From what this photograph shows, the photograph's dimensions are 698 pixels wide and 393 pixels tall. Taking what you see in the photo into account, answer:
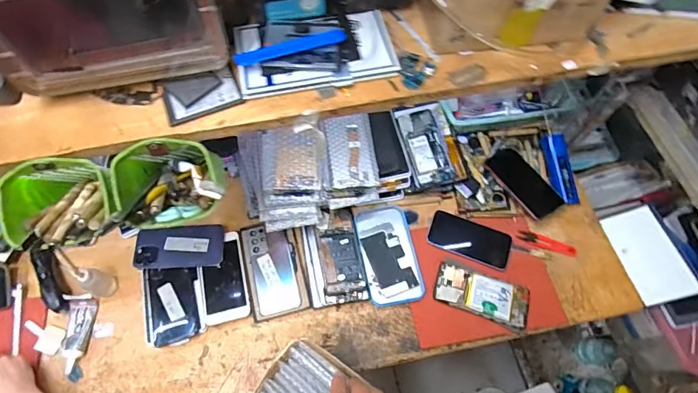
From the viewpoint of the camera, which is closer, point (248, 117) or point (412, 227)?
point (248, 117)

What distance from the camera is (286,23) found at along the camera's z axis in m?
0.452

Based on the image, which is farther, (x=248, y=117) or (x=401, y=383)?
(x=401, y=383)

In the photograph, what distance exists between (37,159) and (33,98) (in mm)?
82

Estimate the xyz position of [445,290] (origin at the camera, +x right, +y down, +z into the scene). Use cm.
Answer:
(16.5, 16.2, 75.0)

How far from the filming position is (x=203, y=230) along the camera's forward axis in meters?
0.772

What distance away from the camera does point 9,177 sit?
41.3 cm

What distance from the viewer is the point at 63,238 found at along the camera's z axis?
41.6cm

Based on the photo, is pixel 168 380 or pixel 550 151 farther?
pixel 550 151

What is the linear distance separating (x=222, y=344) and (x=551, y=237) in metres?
0.631

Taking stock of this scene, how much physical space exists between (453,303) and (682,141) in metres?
0.423

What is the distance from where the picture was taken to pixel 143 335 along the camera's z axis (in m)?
0.705

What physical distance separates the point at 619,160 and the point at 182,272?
1020 mm

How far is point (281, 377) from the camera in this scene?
56.0 cm

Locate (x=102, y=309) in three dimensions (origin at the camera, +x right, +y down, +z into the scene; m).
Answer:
(-0.438, 0.198, 0.725)

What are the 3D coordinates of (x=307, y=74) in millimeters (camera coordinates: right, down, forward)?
(-45, -129, 431)

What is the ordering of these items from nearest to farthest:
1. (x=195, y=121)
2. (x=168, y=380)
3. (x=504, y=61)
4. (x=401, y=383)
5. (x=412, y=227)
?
(x=195, y=121)
(x=504, y=61)
(x=168, y=380)
(x=412, y=227)
(x=401, y=383)

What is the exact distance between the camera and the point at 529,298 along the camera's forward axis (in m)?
0.765

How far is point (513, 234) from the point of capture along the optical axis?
2.661 feet

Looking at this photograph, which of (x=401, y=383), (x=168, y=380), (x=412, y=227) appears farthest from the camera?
(x=401, y=383)

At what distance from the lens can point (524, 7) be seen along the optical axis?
41.7 centimetres

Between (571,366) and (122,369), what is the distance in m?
1.242

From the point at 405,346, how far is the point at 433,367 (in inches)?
31.81
